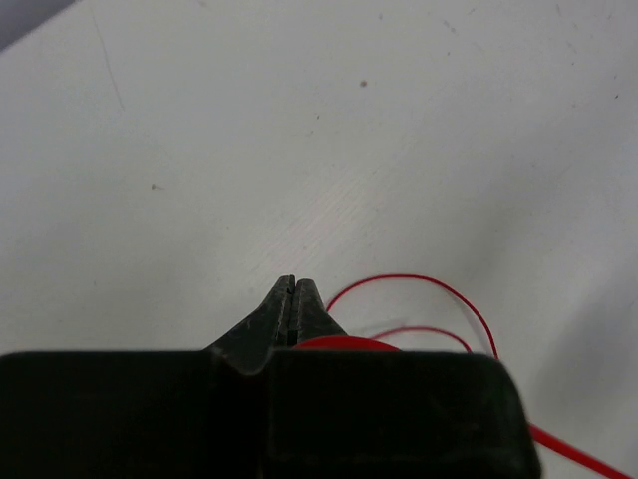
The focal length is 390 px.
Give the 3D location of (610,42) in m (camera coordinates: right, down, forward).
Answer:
(0.315, -0.212, 0.409)

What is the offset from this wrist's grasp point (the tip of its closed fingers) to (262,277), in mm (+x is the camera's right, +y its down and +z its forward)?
(-35, 12, 174)

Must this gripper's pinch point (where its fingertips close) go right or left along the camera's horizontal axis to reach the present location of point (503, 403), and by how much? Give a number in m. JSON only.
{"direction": "right", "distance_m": 0.021}

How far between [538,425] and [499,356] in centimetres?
6.7

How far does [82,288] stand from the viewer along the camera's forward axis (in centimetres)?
30.3

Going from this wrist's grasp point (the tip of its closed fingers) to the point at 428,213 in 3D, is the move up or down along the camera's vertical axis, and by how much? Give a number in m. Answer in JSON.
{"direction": "up", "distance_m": 0.044}

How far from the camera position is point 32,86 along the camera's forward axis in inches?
12.57

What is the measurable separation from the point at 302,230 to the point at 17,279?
8.86 inches

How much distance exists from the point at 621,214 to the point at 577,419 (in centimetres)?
20.1

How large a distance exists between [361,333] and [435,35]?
29.5cm

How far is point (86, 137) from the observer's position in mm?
320

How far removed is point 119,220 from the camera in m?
0.314

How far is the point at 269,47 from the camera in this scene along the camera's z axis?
35.4 centimetres

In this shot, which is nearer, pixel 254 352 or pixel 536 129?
pixel 254 352

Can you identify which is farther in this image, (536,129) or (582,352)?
(536,129)

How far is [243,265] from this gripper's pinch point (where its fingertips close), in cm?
18.1

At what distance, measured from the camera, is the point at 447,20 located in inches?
15.15

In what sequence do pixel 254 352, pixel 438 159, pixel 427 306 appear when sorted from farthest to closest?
pixel 438 159 → pixel 427 306 → pixel 254 352

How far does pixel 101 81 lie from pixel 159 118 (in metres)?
0.058

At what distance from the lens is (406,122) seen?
0.362 metres

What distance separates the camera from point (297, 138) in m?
0.346

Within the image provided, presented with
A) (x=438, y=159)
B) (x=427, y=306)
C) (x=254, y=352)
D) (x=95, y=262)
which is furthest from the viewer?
(x=438, y=159)

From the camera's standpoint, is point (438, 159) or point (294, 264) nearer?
point (294, 264)

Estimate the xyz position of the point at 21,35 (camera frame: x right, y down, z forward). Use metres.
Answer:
(-0.245, -0.175, 0.327)

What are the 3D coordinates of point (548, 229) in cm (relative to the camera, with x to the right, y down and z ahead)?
(22.4, -1.4, 36.7)

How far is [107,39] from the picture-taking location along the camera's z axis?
333mm

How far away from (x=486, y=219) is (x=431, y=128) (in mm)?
99
